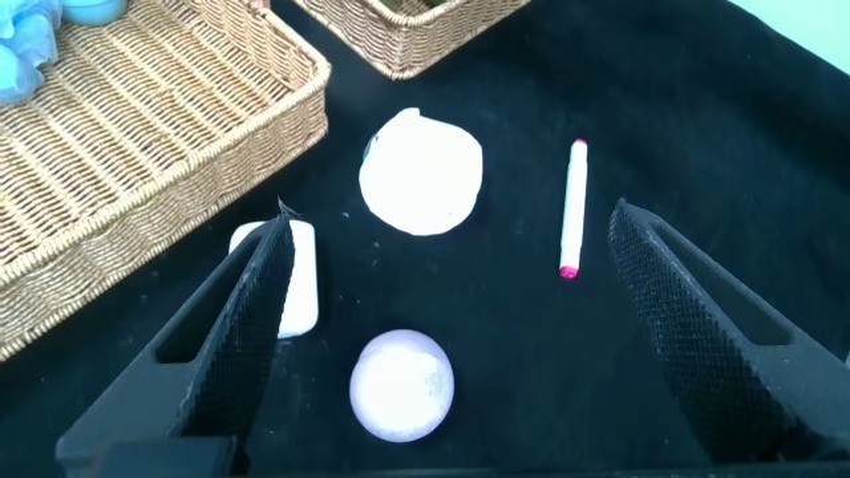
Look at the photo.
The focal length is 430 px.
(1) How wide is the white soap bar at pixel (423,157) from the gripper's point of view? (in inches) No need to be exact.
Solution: 4 in.
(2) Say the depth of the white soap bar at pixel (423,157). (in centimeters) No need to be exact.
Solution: 36 cm.
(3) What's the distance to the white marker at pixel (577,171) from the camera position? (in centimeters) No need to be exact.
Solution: 41 cm.
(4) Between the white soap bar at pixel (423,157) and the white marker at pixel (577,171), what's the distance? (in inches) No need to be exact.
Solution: 6 in.
